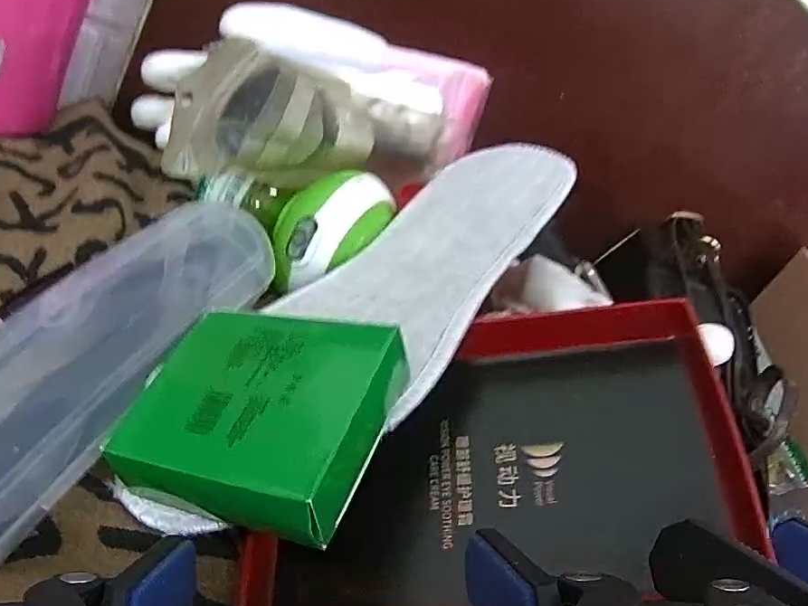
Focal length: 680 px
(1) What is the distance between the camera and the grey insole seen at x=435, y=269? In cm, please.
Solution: 23 cm
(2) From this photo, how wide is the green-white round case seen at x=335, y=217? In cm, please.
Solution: 3 cm
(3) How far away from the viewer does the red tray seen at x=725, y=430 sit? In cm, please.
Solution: 17 cm
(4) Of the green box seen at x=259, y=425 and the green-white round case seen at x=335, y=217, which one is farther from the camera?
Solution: The green-white round case
